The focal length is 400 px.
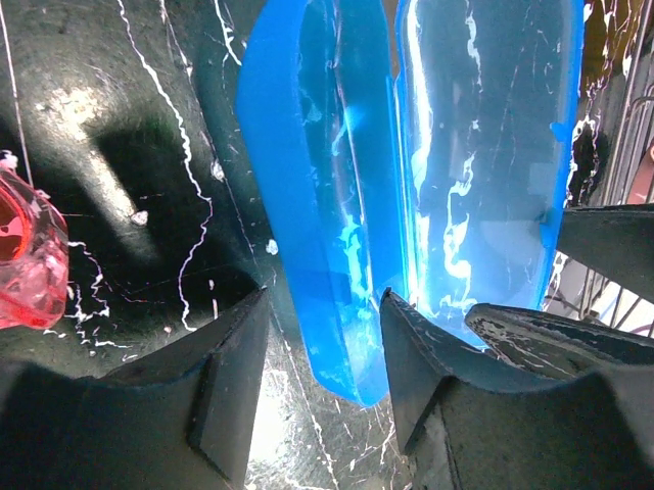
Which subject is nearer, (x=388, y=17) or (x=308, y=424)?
(x=388, y=17)

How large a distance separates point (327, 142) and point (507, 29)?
120mm

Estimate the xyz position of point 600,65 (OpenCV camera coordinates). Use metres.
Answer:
(0.187, -0.126, 0.271)

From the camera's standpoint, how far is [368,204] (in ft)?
0.565

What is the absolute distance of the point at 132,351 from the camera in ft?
0.414

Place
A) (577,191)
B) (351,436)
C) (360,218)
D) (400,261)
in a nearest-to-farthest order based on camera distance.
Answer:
1. (360,218)
2. (400,261)
3. (351,436)
4. (577,191)

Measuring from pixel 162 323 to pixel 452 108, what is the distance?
0.505 ft

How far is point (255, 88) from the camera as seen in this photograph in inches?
4.58

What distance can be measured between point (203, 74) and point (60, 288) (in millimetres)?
68

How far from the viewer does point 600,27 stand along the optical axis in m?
0.252

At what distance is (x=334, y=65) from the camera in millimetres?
137

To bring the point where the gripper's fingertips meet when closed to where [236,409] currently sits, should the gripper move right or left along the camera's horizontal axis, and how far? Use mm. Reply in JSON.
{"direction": "left", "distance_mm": 22}

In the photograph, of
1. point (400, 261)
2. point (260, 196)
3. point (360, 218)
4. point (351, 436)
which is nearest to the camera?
point (260, 196)

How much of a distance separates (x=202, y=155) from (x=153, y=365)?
6.6 cm

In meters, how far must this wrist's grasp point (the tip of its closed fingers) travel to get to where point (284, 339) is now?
0.031

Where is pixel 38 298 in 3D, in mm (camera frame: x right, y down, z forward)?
(-52, 9, 71)

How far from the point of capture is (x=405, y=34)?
0.152 m

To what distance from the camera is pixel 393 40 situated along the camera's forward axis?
14.9 centimetres

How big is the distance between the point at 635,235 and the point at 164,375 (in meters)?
0.162

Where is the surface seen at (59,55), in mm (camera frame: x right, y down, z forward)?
(-62, -44, 90)

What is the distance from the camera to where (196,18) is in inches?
4.16

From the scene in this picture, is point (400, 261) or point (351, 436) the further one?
point (351, 436)

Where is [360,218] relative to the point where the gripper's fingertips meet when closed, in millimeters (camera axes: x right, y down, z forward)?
(16, -32, 22)

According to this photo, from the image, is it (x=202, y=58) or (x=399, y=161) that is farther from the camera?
(x=399, y=161)

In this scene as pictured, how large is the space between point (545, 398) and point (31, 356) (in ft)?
0.409

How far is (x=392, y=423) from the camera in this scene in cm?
25.6

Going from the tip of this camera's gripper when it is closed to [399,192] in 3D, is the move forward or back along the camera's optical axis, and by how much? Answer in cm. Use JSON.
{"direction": "forward", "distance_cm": 2.8}
